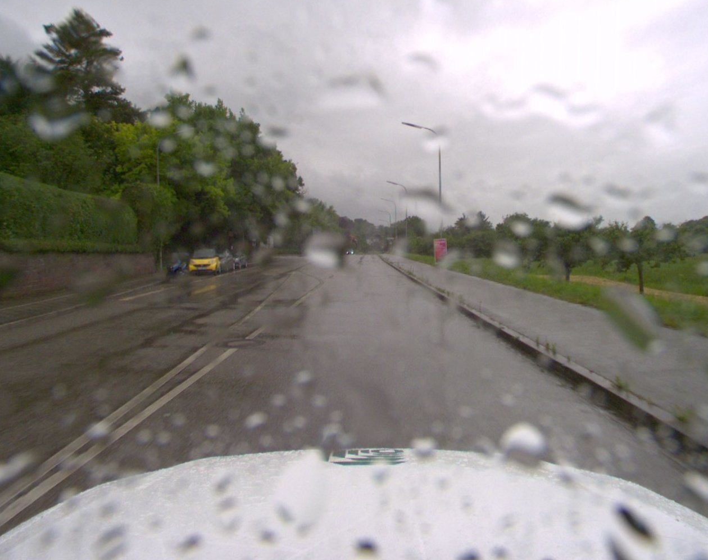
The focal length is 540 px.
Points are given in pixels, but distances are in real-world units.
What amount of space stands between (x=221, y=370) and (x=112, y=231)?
20125mm

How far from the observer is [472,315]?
11537 millimetres

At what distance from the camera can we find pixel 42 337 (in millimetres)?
9525

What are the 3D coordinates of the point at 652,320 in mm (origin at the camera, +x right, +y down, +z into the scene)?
(4790, 629, 8875)

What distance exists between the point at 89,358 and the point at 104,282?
17419 millimetres

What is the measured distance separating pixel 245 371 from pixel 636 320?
21.0ft

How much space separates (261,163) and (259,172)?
4.56 m

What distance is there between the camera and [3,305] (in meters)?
14.2

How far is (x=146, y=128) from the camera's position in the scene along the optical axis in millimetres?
37988

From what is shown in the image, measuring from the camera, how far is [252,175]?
46.0 metres

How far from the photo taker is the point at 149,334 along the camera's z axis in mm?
9683

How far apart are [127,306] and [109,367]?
8036 mm

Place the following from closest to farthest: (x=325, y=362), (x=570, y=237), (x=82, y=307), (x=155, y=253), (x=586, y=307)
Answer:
1. (x=325, y=362)
2. (x=586, y=307)
3. (x=82, y=307)
4. (x=155, y=253)
5. (x=570, y=237)

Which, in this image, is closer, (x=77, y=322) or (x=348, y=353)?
(x=348, y=353)

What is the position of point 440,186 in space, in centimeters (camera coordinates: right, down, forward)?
(539, -585, 3388)

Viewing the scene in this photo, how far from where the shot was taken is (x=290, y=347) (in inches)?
324

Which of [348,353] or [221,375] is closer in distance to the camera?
[221,375]

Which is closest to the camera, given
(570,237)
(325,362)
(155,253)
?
(325,362)

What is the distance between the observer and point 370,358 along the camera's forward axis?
7424 mm

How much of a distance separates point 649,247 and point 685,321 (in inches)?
1092

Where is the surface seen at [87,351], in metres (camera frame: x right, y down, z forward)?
(-3.96, 1.03, 8.16)

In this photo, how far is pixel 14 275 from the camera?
52.7ft

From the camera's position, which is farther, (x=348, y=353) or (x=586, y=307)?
(x=586, y=307)
